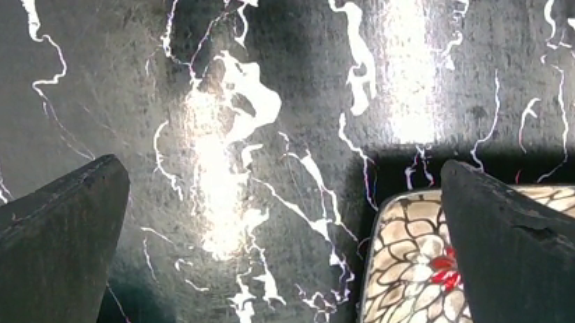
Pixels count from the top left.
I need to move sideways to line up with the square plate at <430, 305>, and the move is 73 mm right.
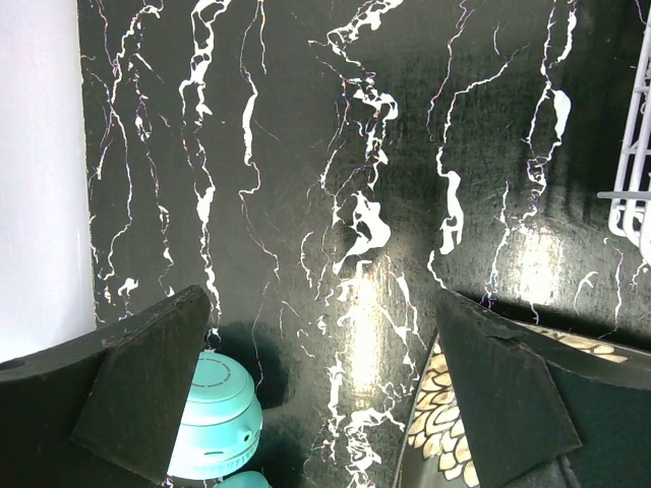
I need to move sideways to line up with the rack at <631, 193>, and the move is 175 mm right.
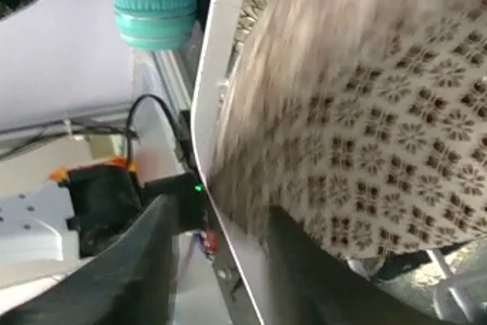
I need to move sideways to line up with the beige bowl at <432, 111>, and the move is 64 mm right.
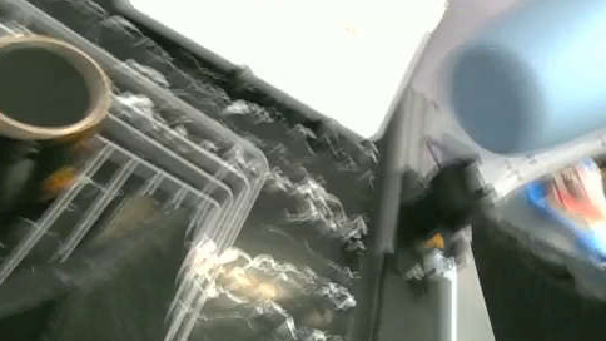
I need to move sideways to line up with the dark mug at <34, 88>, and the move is 245 mm left.
